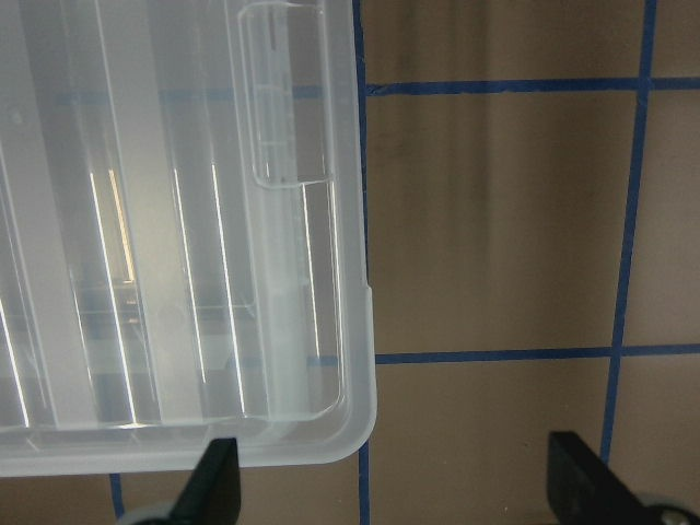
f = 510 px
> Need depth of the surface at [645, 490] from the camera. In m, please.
0.517 m
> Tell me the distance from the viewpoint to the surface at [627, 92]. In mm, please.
421 mm
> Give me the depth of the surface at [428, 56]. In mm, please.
412 mm
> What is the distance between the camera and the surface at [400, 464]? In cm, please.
50.4 cm
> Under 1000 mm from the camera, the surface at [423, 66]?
yes
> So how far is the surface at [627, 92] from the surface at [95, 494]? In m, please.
0.619 m
